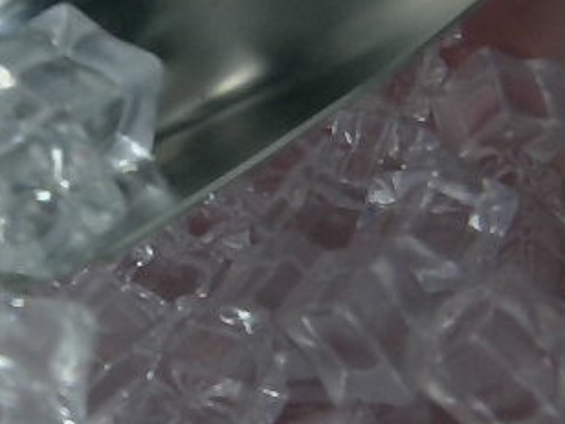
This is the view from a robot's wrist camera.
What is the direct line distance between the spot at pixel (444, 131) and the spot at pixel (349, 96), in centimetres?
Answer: about 5.4 centimetres
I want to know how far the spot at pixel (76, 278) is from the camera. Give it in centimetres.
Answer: about 12.5 centimetres
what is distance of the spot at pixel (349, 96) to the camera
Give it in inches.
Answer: about 5.5 inches
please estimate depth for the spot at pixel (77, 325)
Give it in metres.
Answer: about 0.119 metres
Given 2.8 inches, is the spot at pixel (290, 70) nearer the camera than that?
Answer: nope
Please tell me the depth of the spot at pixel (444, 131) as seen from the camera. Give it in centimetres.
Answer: about 18.9 centimetres
